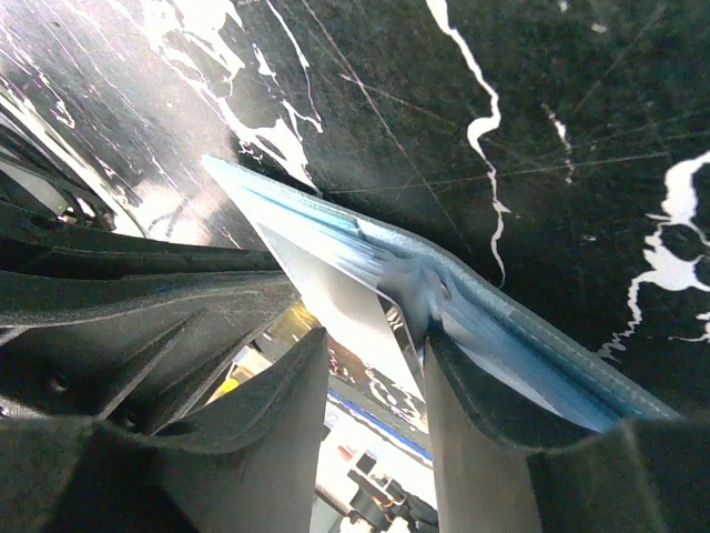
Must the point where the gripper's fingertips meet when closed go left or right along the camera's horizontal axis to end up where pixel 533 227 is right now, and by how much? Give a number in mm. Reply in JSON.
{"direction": "right", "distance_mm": 26}

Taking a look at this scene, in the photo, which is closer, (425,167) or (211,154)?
(425,167)

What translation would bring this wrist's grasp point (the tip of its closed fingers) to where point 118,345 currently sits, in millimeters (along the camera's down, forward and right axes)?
(5, 7, -81)

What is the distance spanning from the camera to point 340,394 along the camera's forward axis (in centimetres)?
43.7

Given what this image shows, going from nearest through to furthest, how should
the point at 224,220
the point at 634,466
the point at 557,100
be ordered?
the point at 634,466 < the point at 557,100 < the point at 224,220

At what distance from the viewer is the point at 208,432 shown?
0.227 ft

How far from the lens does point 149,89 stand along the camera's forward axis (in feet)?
0.48

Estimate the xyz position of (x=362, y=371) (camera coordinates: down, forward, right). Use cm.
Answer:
(6.1, 28.1, 0.5)

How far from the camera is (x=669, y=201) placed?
0.06 meters

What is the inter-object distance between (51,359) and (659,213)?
16.1 centimetres

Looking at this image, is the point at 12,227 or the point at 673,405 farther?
the point at 12,227

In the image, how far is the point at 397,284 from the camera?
4.64 inches

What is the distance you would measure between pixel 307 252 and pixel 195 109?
0.05 meters

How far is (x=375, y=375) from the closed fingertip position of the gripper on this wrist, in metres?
0.13

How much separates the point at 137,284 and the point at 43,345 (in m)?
0.03

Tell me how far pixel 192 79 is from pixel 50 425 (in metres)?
0.11

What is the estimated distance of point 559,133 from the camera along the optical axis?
0.213 ft

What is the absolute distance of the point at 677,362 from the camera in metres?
0.09

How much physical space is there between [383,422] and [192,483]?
1.264 ft

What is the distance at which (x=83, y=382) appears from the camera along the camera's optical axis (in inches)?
6.12

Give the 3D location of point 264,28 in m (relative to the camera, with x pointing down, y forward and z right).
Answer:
(-0.043, 0.089, -0.016)

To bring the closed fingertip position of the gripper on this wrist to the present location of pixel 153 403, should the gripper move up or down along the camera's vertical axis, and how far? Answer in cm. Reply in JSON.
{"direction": "down", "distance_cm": 2.8}

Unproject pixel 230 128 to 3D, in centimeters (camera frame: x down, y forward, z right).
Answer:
(-3.7, 13.2, -3.3)

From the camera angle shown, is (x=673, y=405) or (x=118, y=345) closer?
(x=673, y=405)

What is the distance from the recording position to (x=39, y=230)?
15.1 cm

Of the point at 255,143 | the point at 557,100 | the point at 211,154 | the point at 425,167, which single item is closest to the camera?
the point at 557,100

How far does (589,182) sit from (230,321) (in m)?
0.13
